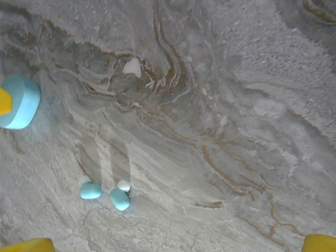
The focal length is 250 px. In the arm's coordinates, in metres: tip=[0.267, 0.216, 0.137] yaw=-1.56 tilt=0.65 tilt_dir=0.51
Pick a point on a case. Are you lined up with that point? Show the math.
Case: at (21, 103)
Going straight down, the gripper lands at: (229, 212)
Error right in the image ≈ -0.206 m
Error up in the image ≈ 0.111 m
Image right, in the arm's axes = (cos(yaw), sin(yaw)) = (cos(-1.56), sin(-1.56)) = (0.011, -1.000)
Image up, in the arm's axes = (-sin(yaw), cos(yaw)) = (1.000, 0.011)
Move = error right · image right + error up · image up = -0.206 · (0.011, -1.000) + 0.111 · (1.000, 0.011) = (0.109, 0.207) m
Goal = tip + move = (0.267, 0.216) + (0.109, 0.207) = (0.376, 0.423) m
Distance to move = √(0.109² + 0.207²) = 0.234 m
Lined up (within 0.02 m)? 0.234 ≥ 0.02, so no
